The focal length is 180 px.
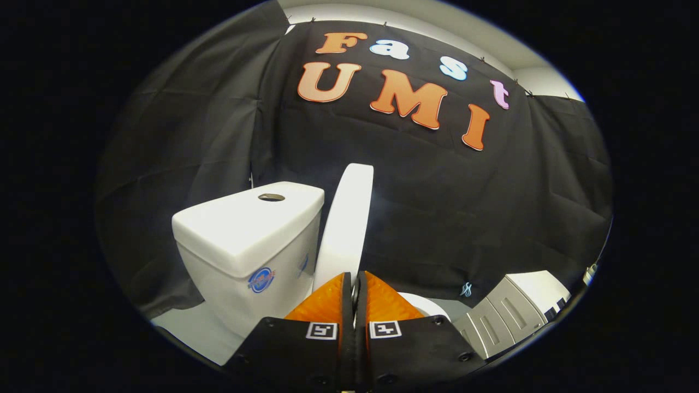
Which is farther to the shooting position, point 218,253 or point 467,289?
point 467,289

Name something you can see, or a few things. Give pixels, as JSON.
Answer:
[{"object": "toilet lid", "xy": [347, 219]}, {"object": "flush button", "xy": [271, 197]}]

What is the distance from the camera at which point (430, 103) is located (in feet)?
2.507

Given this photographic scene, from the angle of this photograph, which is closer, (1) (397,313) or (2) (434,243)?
(1) (397,313)

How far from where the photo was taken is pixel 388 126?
0.822 m

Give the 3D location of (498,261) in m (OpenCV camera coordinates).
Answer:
(1.107, 0.502, 0.967)

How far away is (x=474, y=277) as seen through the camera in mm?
1026

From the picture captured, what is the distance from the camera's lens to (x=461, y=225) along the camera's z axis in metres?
0.931

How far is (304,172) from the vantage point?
921mm

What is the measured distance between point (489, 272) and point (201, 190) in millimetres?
1949

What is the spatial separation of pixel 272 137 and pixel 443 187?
102.5 cm

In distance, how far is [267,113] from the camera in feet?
2.729

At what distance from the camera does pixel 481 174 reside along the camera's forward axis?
2.774ft

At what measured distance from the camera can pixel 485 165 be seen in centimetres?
83.0

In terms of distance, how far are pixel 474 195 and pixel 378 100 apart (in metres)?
0.810

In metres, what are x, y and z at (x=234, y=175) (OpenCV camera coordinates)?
(-0.642, -0.176, 0.795)

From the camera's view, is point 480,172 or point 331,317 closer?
point 331,317

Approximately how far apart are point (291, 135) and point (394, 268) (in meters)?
1.081
